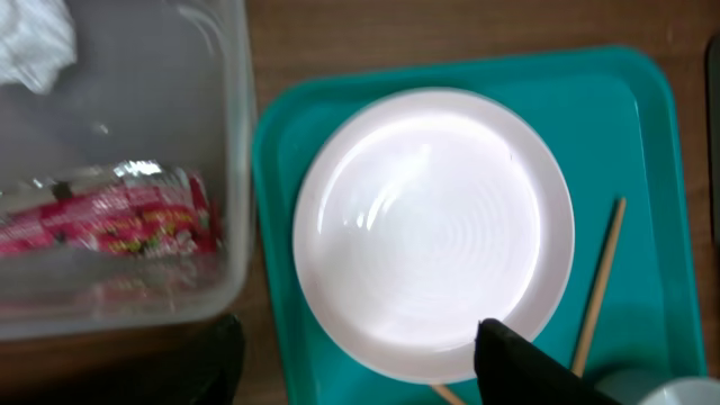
[request] Assuming grippers parked at each side edge of the image and the closer one picks things up, will the left gripper pick up the white tissue?
[A] yes [B] no
[reply] A
[request] When the gripper slides sideways to push the white tissue, which side of the gripper trails, left or right, from the camera's view?
[A] right [B] left
[reply] A
